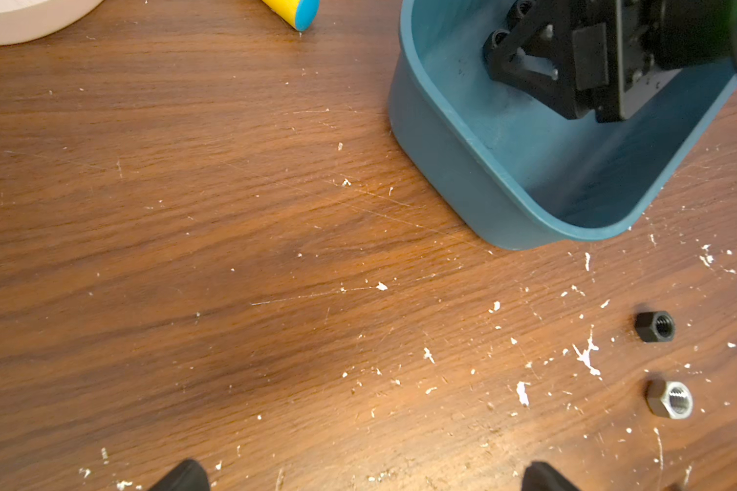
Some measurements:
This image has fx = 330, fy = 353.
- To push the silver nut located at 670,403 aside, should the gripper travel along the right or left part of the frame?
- Right.
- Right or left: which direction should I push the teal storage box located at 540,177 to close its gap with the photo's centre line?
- Left.
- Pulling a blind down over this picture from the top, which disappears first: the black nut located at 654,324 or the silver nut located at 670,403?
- The black nut.
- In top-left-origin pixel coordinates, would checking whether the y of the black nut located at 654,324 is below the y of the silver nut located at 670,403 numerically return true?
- Yes.
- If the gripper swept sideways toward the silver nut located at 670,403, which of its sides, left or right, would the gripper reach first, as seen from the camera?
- Left.
